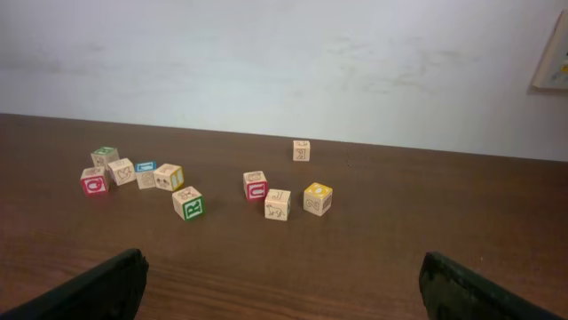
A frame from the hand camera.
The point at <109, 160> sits 49.6 cm from the camera.
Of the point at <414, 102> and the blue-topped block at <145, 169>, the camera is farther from the point at <414, 102>.
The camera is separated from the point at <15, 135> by 61.9 cm.
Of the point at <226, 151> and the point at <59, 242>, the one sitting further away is the point at <226, 151>.
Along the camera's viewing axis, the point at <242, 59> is 57.8 cm out.
